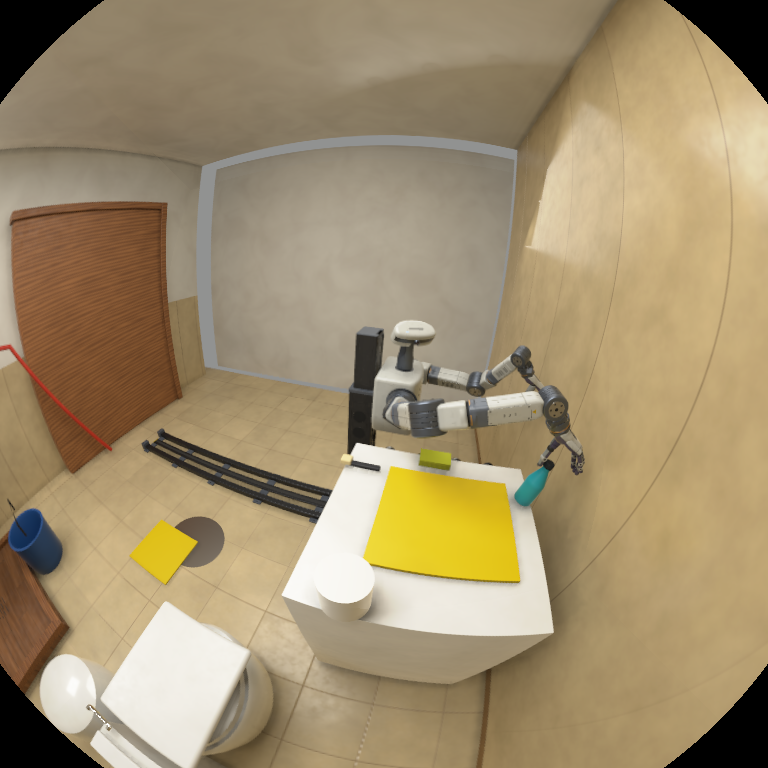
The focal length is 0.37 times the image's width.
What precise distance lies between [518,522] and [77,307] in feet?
9.893

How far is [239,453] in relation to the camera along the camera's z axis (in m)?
2.056

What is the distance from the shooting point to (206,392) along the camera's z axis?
9.418 feet

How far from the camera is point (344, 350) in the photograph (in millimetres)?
3105

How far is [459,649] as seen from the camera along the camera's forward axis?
45.4cm

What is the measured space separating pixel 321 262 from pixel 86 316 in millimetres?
2349

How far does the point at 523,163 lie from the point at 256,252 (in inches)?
112.09

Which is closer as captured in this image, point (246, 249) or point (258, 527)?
point (258, 527)

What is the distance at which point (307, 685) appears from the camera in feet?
2.261

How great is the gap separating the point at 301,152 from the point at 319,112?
1025 mm

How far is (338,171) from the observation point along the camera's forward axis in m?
2.325

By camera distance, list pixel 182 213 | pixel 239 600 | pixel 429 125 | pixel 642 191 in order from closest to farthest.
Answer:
pixel 642 191 < pixel 239 600 < pixel 429 125 < pixel 182 213

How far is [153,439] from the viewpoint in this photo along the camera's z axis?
1.979m

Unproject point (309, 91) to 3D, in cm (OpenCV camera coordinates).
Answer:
(-48.6, -190.8, 111.9)

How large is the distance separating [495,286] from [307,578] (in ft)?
8.955

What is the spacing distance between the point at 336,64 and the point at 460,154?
161.7cm

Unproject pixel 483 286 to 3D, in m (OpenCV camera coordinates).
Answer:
(0.961, -0.942, 2.544)

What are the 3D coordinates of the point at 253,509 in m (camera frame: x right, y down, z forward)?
(-0.837, 0.805, 1.587)

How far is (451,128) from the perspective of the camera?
1587 mm

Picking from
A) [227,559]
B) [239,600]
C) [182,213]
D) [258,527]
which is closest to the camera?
[239,600]

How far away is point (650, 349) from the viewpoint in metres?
0.482

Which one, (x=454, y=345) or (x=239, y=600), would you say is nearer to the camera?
(x=239, y=600)
